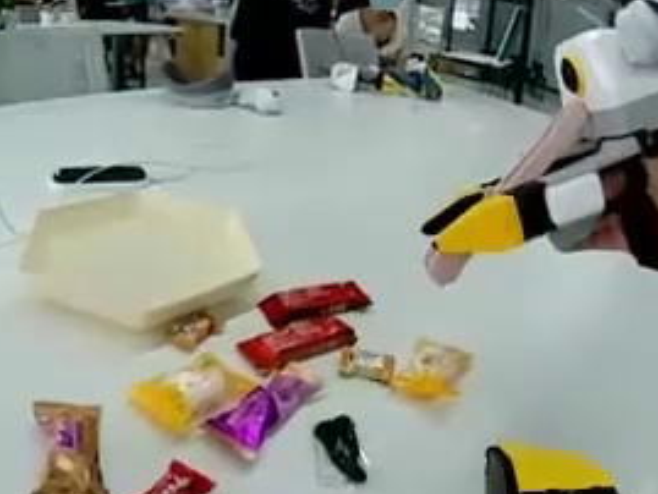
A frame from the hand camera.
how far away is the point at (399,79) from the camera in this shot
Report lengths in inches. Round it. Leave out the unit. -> 61
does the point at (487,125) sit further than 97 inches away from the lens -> No.
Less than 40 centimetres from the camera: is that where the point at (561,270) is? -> No.
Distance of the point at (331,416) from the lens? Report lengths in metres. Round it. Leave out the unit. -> 0.33
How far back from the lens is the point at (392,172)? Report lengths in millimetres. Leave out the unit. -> 827
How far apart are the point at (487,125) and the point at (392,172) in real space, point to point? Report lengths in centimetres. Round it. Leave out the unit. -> 64
